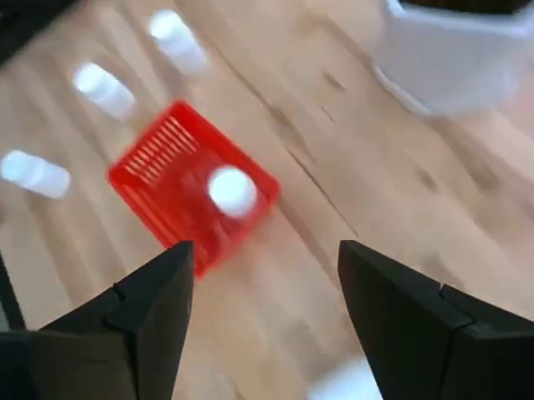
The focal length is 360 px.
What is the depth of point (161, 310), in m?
0.072
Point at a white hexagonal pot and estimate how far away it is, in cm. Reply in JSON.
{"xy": [451, 56], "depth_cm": 25.6}
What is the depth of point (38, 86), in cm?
51.8
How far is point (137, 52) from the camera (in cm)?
47.9
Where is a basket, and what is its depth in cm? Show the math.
Pixel: (159, 173)
Edges: (140, 138), (245, 236)
Size in the image = sqrt((245 - 140)**2 + (236 - 138)**2) = 144 px
Actual size ~ 14.9 cm
Depth = focal length * actual size / size in the image = 360 * 14.9 / 144 = 37.2 cm
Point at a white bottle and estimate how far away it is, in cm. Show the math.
Pixel: (38, 176)
Edges: (28, 189), (40, 158)
Size in the image = sqrt((40 - 28)**2 + (189 - 158)**2) = 33 px
Actual size ~ 3.8 cm
Depth = focal length * actual size / size in the image = 360 * 3.8 / 33 = 41.5 cm
